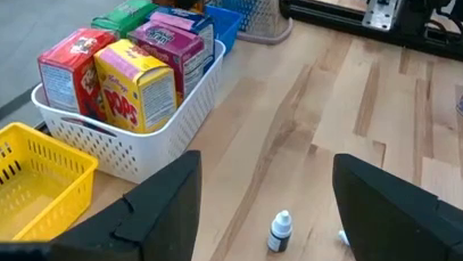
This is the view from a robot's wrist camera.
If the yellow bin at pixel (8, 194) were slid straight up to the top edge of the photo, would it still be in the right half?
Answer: no
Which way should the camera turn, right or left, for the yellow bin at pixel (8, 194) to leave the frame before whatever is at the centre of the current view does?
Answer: right
